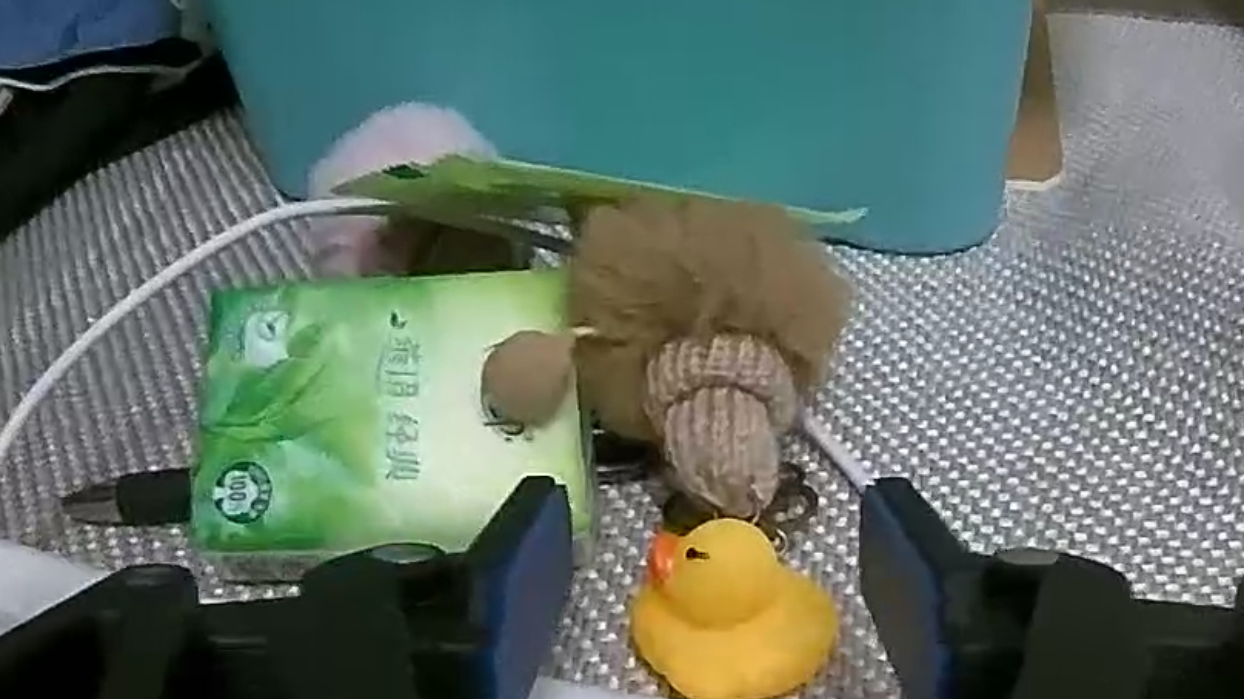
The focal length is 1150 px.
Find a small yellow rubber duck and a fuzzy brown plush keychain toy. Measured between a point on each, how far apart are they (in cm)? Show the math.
Small yellow rubber duck: pixel (732, 605), depth ≈ 18.4 cm
Fuzzy brown plush keychain toy: pixel (713, 336), depth ≈ 20.7 cm
Gap in the image plane ≈ 4.3 cm
Depth gap = 20.7 - 18.4 = 2.3 cm
Total distance = sqrt(gap in the image plane^2 + depth gap^2) = sqrt(4.3^2 + 2.3^2) = 4.9 cm
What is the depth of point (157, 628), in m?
0.076
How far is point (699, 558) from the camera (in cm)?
18.5
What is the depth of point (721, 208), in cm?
22.4
